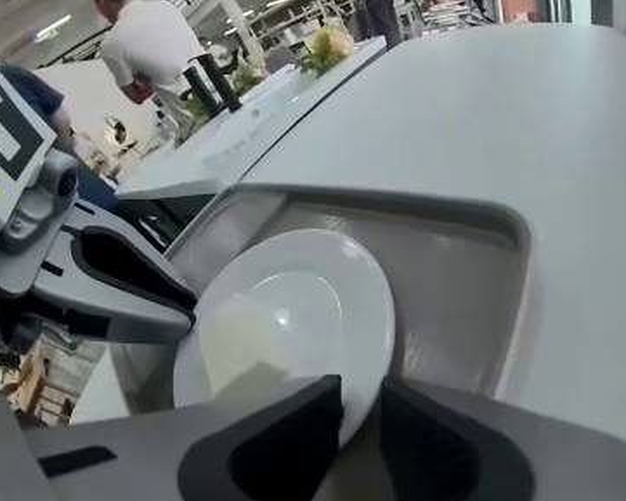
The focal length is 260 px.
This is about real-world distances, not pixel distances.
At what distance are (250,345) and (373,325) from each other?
79 mm

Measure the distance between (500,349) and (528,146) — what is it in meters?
0.187

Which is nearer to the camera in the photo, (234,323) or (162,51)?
(234,323)

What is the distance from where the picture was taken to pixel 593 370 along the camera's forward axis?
71mm

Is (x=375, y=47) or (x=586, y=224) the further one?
(x=375, y=47)

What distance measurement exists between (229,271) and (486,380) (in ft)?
0.573

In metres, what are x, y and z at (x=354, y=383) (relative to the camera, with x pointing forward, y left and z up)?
(0.116, -0.018, -0.064)

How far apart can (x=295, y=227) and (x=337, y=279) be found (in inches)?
3.12

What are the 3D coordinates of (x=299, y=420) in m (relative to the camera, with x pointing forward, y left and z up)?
(0.075, 0.006, -0.053)

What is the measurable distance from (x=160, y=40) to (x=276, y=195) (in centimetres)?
100.1

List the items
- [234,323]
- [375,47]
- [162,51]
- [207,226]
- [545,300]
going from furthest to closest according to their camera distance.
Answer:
[162,51] → [375,47] → [207,226] → [234,323] → [545,300]

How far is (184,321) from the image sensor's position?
0.173 m

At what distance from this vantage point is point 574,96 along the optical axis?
180 mm

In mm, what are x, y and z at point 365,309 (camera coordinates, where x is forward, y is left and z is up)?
(131, -26, -31)

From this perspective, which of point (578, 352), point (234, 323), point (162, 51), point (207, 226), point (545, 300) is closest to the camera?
point (578, 352)

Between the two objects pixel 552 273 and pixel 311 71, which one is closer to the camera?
pixel 552 273

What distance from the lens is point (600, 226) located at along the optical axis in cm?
10.3

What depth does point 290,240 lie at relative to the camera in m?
0.179

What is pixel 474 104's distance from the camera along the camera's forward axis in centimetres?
25.1

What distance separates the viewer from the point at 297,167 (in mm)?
336

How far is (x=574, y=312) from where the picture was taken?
90 millimetres

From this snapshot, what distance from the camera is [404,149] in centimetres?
25.0

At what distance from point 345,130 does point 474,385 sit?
0.343 metres
